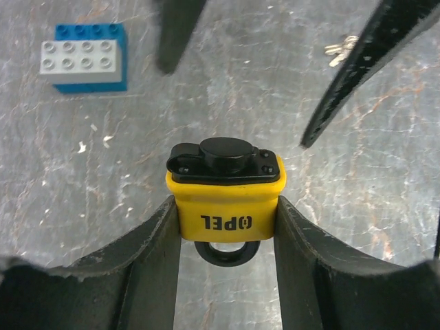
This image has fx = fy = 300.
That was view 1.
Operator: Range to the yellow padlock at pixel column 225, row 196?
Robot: 11.9 cm
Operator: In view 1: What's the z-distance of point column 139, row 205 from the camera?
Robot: 27.7 cm
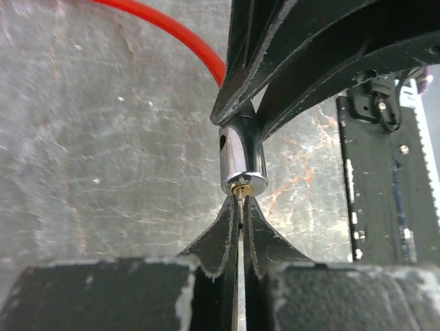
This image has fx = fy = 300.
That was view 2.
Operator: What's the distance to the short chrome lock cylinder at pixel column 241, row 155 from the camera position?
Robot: 15.1 cm
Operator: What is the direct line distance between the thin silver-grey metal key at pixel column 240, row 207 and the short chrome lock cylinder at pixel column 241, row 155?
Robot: 3.2 cm
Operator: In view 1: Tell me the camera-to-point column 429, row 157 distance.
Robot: 29.0 cm
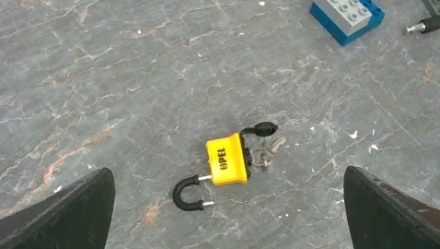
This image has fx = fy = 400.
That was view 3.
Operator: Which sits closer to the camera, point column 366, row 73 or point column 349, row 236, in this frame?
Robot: point column 349, row 236
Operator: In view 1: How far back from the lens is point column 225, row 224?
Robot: 12.7 cm
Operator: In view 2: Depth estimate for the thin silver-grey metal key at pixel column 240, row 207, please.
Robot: 13.1 cm
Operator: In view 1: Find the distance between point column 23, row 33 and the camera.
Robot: 31.2 cm
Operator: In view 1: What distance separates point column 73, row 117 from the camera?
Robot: 29.4 cm
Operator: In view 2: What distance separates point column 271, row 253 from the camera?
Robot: 8.0 cm
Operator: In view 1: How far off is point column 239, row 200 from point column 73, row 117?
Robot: 23.7 cm
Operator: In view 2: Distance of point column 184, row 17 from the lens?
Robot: 30.3 cm
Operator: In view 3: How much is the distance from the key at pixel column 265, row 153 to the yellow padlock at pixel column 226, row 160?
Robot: 5.0 cm
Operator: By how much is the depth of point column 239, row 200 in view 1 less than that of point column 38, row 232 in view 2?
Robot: 8.6 cm
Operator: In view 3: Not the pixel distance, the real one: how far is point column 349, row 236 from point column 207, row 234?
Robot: 14.0 cm
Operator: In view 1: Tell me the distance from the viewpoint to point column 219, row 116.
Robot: 29.6 cm
